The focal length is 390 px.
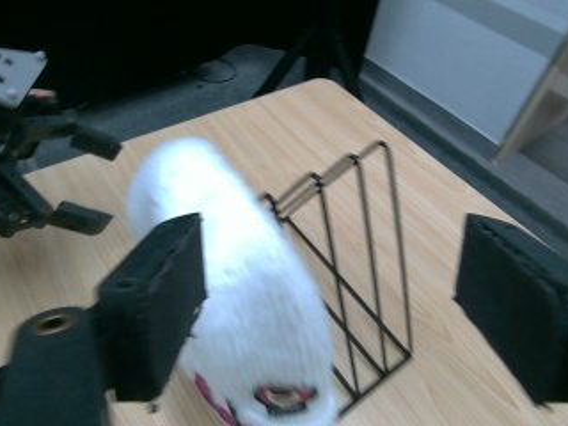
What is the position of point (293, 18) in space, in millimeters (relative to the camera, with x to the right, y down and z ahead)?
(45, -865, 1709)

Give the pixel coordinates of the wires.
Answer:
(371, 267)

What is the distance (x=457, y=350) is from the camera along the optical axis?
13.49 inches

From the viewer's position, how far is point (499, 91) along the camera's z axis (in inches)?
51.13

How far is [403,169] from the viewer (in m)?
0.495

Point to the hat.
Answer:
(235, 293)

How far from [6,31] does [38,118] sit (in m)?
1.134

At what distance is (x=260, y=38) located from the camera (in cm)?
170.3

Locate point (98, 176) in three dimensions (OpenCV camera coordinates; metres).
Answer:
(-0.216, -0.043, 0.458)

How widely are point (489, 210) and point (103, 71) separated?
4.608 feet

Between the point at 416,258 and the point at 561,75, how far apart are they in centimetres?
113.6

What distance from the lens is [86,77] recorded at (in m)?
1.386

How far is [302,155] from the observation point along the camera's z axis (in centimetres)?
50.1

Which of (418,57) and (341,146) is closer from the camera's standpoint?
(341,146)

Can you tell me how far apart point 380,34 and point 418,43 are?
0.636 ft

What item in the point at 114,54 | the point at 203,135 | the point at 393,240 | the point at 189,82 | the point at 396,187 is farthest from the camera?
the point at 189,82

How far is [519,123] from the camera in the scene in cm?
129.7

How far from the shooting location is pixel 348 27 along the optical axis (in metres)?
1.517

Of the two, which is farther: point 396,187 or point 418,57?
point 418,57
